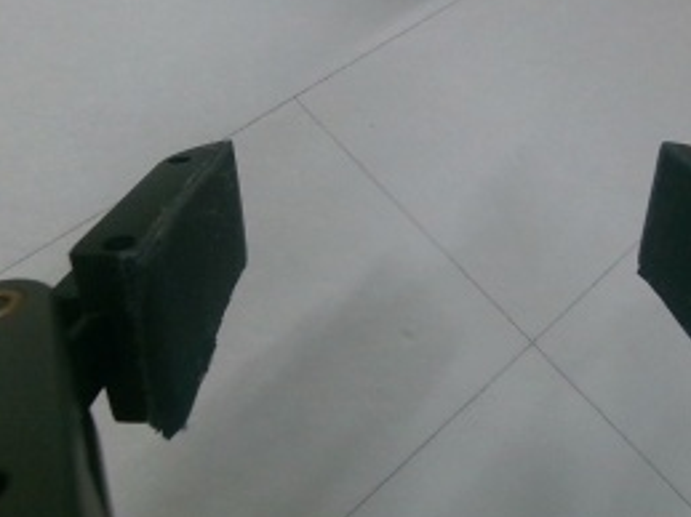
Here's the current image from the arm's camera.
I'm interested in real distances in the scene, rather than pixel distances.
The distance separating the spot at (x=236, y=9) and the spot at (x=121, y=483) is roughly 13.4 centimetres.
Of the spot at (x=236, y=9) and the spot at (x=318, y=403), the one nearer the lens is the spot at (x=318, y=403).
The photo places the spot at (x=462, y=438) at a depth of 12.3 centimetres.
